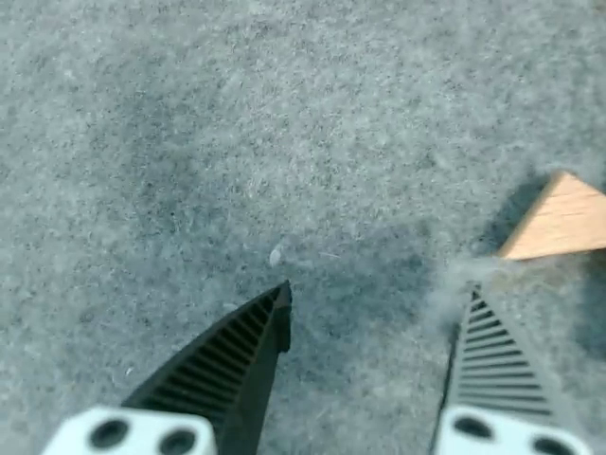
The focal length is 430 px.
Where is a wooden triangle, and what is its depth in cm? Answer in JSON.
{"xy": [564, 222], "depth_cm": 12.4}
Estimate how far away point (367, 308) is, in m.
0.140
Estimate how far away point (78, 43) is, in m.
0.196
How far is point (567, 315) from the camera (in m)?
0.127
